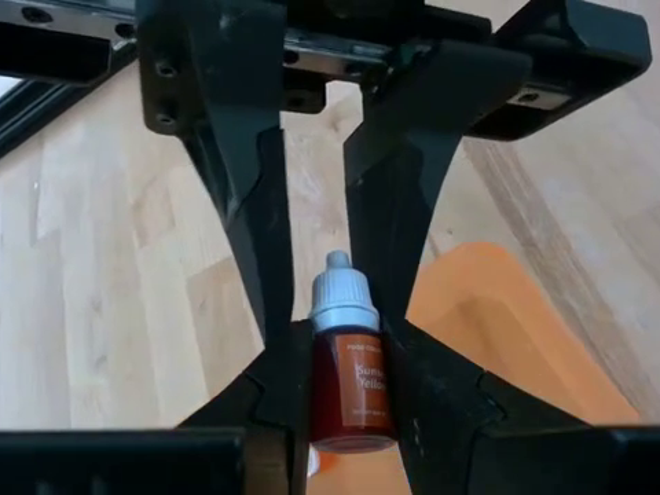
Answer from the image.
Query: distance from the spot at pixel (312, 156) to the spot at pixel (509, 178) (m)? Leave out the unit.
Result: 0.142
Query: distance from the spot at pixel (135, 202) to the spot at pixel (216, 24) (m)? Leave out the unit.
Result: 0.355
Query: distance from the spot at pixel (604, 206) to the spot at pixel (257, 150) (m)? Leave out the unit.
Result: 0.233
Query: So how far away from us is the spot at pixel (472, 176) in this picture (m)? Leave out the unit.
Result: 0.292
